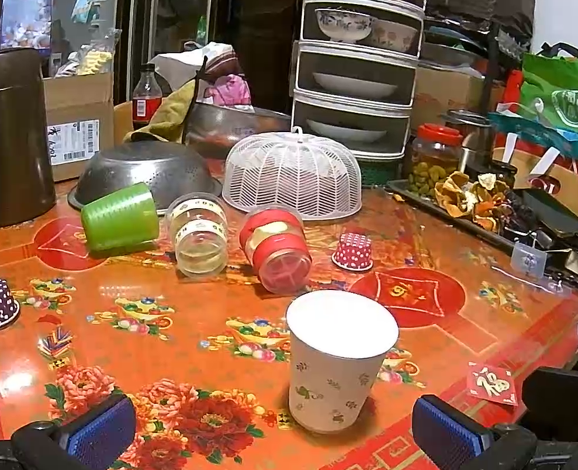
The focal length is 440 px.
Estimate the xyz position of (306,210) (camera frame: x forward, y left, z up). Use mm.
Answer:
(620, -25, 35)

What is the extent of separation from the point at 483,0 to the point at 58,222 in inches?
46.20

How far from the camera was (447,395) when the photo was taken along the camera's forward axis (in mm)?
332

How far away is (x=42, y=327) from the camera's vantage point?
1.162 ft

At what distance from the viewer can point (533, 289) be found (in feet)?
1.752

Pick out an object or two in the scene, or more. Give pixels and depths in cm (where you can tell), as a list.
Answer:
- tiered dish rack [360,35]: 72.5 cm
- white mesh food cover [293,174]
- upturned steel colander [143,172]: 61.9 cm
- green cup [120,218]: 47.2 cm
- clear jar [198,244]
- red floral table [169,363]: 33.5 cm

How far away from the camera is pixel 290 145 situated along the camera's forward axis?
64.7 cm

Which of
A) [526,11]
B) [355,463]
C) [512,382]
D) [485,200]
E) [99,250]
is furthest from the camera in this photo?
[526,11]

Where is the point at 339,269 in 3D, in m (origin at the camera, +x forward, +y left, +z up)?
(0.518, -0.061, -0.040)

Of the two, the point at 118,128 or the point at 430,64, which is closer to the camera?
the point at 118,128

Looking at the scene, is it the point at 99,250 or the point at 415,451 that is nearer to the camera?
the point at 415,451

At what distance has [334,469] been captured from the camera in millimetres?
257

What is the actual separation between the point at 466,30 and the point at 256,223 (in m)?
0.996

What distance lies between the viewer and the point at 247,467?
0.822 feet

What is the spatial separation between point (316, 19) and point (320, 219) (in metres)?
0.398

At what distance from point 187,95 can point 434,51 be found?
0.701 meters

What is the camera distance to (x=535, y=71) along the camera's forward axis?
3.430 feet

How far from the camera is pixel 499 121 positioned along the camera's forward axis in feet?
3.586
